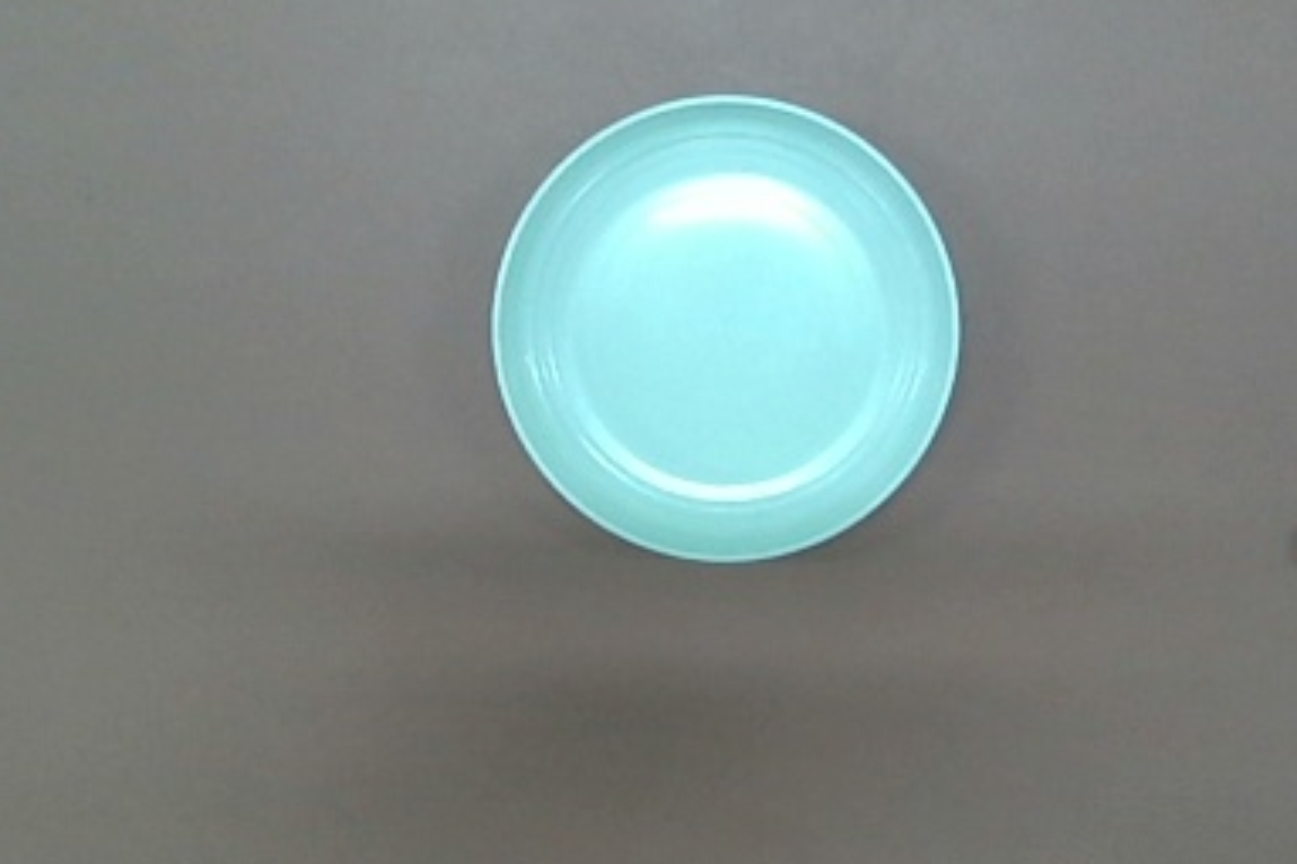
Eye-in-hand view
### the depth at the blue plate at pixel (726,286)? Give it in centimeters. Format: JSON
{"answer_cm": 57.2}

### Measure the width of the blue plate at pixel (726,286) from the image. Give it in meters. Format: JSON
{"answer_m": 0.197}

